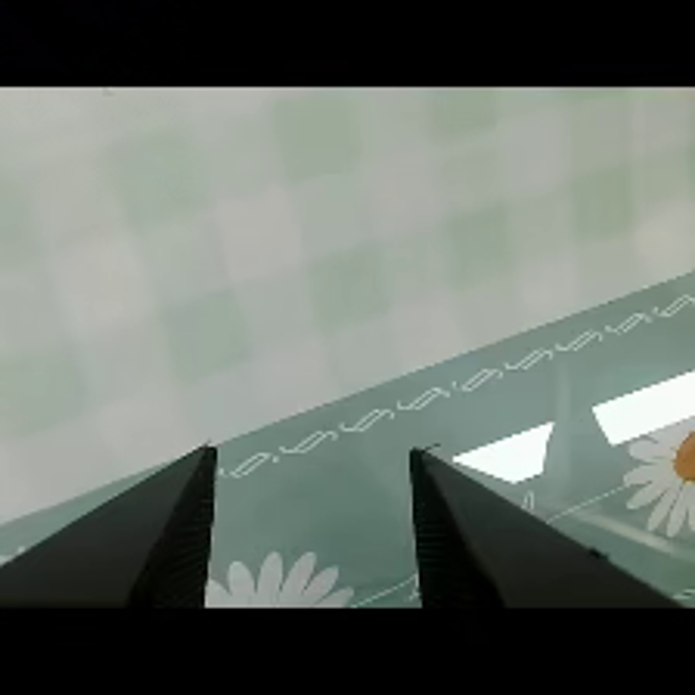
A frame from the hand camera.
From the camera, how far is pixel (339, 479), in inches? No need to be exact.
16
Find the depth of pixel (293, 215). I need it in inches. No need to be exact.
14
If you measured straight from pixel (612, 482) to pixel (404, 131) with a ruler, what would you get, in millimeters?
272
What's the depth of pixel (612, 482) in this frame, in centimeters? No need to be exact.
49
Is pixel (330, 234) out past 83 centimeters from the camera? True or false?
false
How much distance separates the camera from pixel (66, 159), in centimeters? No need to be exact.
33
